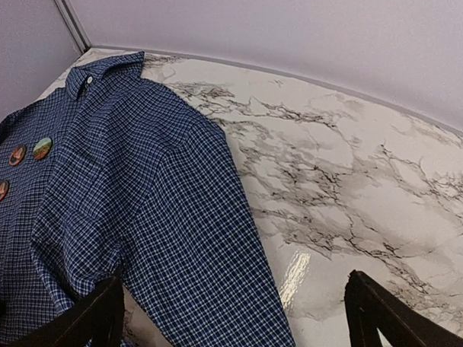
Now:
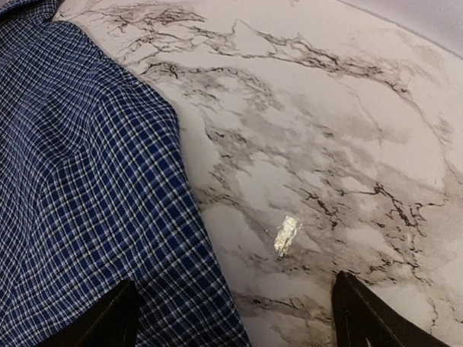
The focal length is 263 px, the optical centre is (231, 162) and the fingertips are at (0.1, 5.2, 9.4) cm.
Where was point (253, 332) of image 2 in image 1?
[263, 225]
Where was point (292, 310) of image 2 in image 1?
[279, 215]
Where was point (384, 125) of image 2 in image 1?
[320, 142]
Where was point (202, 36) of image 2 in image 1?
[234, 105]
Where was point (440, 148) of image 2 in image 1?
[351, 150]
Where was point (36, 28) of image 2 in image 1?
[132, 81]
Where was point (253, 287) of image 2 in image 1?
[262, 206]
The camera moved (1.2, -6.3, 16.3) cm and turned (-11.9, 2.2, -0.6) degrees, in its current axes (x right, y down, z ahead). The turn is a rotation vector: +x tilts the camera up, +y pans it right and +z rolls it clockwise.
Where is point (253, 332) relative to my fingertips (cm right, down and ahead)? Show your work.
Match in image 1: (263, 225)
Lens distortion: too large to triangulate
Estimated depth ≈ 9.3 cm
Right of the camera ≈ 0.9 cm
Down from the camera ≈ 7.1 cm
From the fingertips = (right, down, depth) - fingertips = (0.9, 7.1, 9.3) - (0.1, 5.2, 9.4) = (0.8, 1.9, -0.1) cm
Would the fingertips close on that exact spot? maybe
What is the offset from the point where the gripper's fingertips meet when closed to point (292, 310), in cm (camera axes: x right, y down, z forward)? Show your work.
Match in image 1: (279, 215)
Lens distortion: too large to triangulate
Estimated depth ≈ 9.5 cm
Right of the camera ≈ 2.5 cm
Down from the camera ≈ 6.2 cm
From the fingertips = (right, down, depth) - fingertips = (2.5, 6.2, 9.5) - (0.1, 5.2, 9.4) = (2.4, 1.0, 0.1) cm
Would the fingertips close on that exact spot? maybe
